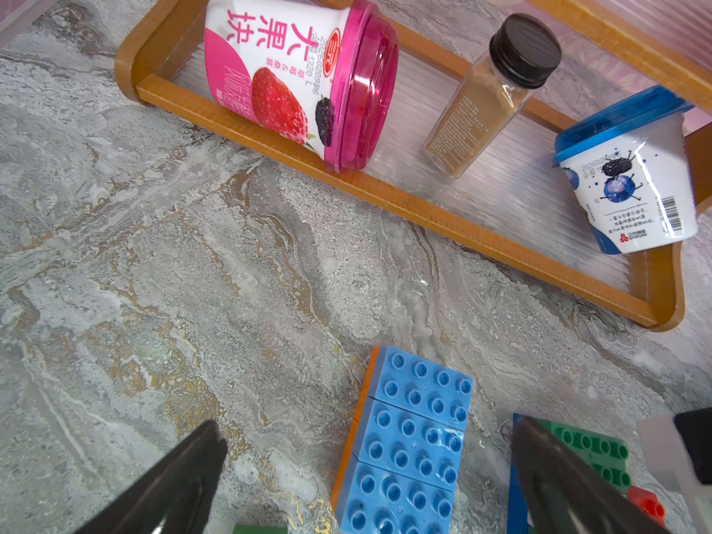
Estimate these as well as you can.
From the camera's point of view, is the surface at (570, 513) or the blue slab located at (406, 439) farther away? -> The blue slab located at (406, 439) is the farther one.
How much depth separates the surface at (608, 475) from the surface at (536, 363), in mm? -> Around 54 mm, I think.
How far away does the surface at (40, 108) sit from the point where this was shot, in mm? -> Its depth is about 222 mm.
